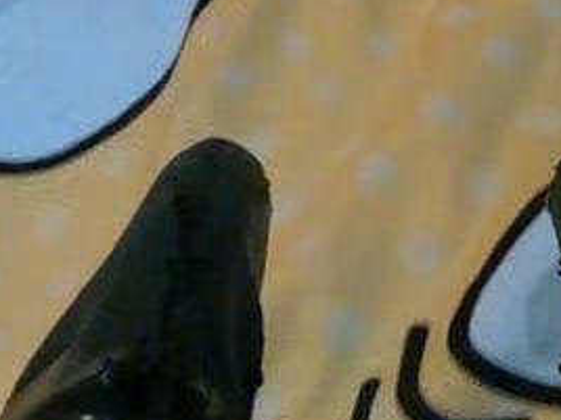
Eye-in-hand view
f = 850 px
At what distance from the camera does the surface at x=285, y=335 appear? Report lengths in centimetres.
Approximately 21.0 centimeters
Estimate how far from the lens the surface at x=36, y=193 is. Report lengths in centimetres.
Approximately 25.6 centimeters
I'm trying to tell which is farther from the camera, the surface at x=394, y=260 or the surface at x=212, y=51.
The surface at x=212, y=51
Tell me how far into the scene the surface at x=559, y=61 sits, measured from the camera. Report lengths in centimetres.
Approximately 24.3 centimeters
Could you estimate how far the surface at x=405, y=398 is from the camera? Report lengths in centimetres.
Approximately 19.5 centimeters
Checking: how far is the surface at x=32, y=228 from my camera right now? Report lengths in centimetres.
Approximately 24.7 centimeters
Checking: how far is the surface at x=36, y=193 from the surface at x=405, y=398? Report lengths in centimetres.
Approximately 12.6 centimeters
